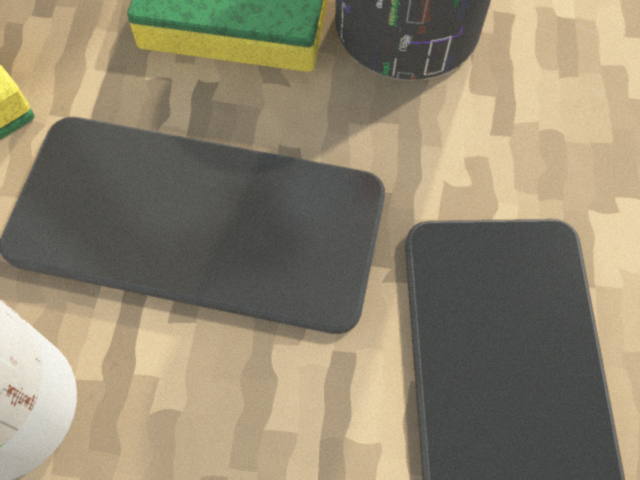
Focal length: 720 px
Going straight from the spot at pixel [459, 377] to the phone seen at [198, 223] covers 5.0 inches.
When the spot at pixel [478, 49] and the spot at pixel [459, 377] are compared by camera distance, the farther is the spot at pixel [478, 49].
Relative to the camera, the phone seen at [198, 223] sits at a depth of 12.3 inches.
